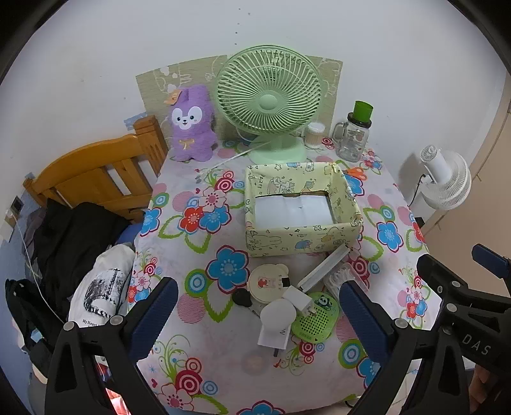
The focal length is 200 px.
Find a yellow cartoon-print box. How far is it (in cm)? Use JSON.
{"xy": [302, 238], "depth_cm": 30.8}
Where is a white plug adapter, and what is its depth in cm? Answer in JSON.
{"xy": [277, 322], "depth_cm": 26.4}
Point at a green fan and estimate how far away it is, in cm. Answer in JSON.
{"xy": [270, 102], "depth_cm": 31.0}
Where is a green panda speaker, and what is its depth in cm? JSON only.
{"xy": [315, 316], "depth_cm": 29.9}
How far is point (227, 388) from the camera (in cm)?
23.6
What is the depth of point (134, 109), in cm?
44.6
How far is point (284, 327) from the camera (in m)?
0.260
